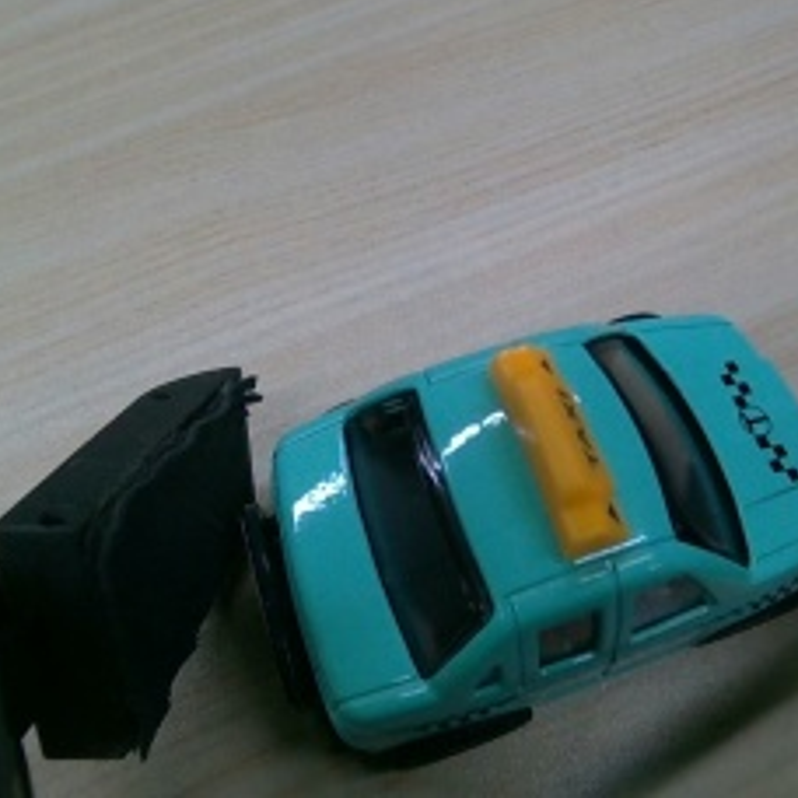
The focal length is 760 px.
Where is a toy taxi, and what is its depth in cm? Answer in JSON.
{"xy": [551, 519], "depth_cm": 7.0}
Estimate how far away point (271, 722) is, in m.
0.094
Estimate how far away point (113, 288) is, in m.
0.122
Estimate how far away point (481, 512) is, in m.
0.071
